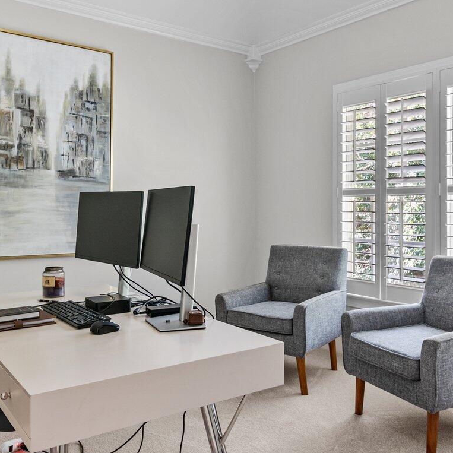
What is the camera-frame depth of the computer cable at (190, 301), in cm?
167.5
